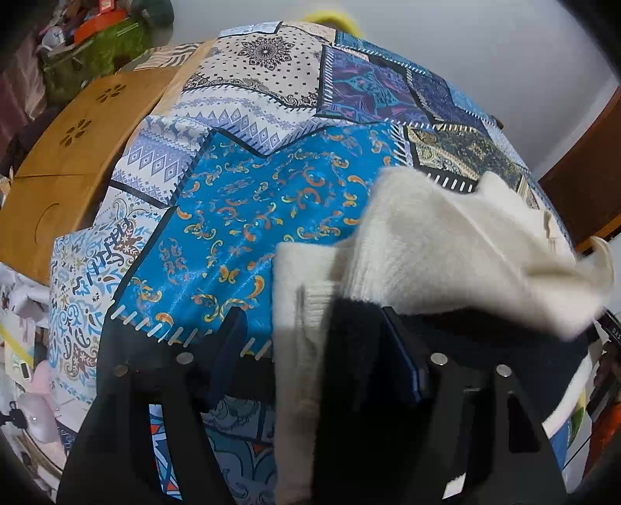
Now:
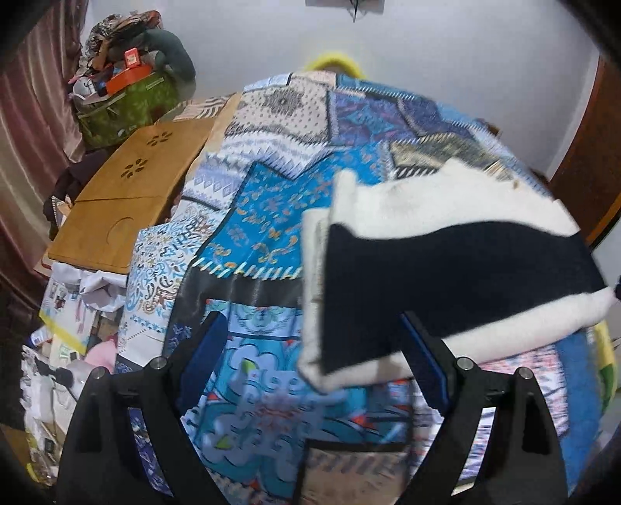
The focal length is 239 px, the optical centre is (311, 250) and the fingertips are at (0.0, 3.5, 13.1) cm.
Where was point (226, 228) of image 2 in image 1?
[158, 245]
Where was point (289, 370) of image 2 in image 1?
[258, 482]
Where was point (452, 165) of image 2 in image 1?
[492, 183]
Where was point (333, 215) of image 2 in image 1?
[346, 279]
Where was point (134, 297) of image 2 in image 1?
[53, 351]
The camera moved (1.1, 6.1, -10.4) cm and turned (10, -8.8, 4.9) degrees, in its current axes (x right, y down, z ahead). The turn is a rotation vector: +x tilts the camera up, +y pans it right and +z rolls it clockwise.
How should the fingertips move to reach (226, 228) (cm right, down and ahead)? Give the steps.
Same point in image 1: (158, 245)
Lens distortion: significant, but it mostly cancels in the depth
Corrected for the turn = (158, 245) rotated by (-10, 8.8, -4.9) degrees = (205, 297)
Disparity in y = 297 - 228 = 69 px
Pixels from centre = 297 - 250 = 47 px
Depth = (focal length * move down - pixels from centre * move ahead) / disparity = (239 * 6.1 - 47 * (-10.4)) / 69 = (1457.9 - (-488.8)) / 69 = 1946.7 / 69 = 28.2 cm
Right of the camera ≈ -10.7 cm
Down from the camera ≈ -2.8 cm
Offset = (right, down, depth) - fingertips = (-10.7, -2.8, 28.2) - (0.0, 3.5, 13.1) = (-10.7, -6.3, 15.1) cm
Would the fingertips close on that exact spot? no
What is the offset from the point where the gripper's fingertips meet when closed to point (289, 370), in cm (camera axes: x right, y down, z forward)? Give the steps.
Same point in image 1: (258, 482)
Lens distortion: too large to triangulate
Depth by eye ≈ 17.3 cm
Right of the camera ≈ -1.8 cm
Down from the camera ≈ 9.6 cm
Offset = (right, down, depth) - fingertips = (-1.8, 9.6, 17.3) - (0.0, 3.5, 13.1) = (-1.8, 6.1, 4.2) cm
Would the fingertips close on that exact spot? no
